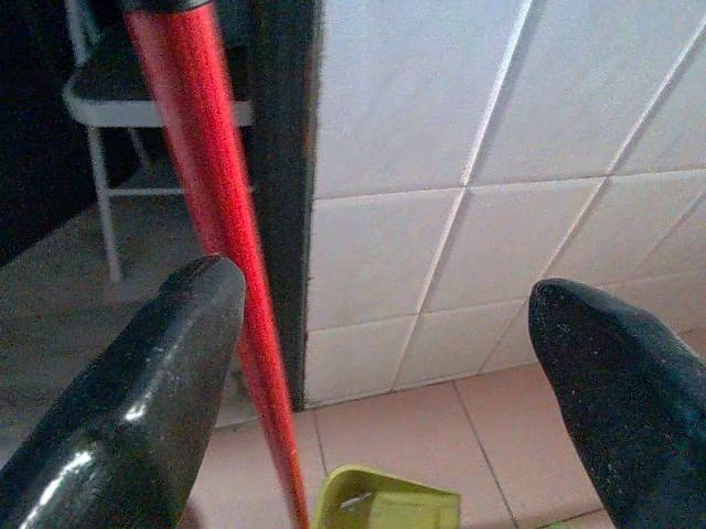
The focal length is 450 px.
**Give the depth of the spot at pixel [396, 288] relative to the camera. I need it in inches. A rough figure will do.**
22 inches

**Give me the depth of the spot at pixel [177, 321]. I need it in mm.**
69 millimeters

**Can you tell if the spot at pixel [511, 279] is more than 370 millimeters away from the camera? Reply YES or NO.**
YES

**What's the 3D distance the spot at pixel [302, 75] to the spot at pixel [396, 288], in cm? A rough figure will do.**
31 centimeters

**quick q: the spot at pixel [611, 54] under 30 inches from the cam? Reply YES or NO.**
YES

